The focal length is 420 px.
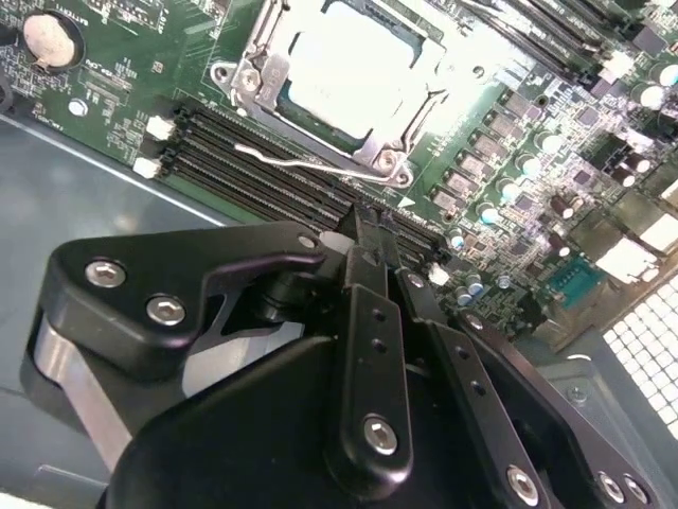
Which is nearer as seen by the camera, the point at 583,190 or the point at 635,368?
the point at 635,368

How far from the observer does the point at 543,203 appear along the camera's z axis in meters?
0.206

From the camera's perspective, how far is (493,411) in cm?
7.8

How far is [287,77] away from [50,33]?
0.097 m

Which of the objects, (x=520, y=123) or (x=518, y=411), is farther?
(x=520, y=123)

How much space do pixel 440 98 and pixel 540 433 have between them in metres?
0.136

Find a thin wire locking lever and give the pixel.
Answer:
(307, 164)

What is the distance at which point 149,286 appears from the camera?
0.237 feet

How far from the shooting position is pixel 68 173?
0.635 ft

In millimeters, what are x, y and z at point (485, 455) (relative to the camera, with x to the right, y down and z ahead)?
(24, 33, 67)

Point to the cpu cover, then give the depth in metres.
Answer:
[418, 118], 0.181 metres

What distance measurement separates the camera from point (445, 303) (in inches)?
9.46

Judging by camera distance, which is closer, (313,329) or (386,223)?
(313,329)

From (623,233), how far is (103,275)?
20.8 cm

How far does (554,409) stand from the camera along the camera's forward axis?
94mm

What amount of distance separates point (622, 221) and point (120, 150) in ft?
0.786

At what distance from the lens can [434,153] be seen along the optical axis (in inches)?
7.66

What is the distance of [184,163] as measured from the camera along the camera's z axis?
0.199 m

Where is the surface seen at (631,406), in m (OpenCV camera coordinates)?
(0.123, 0.064, 0.173)
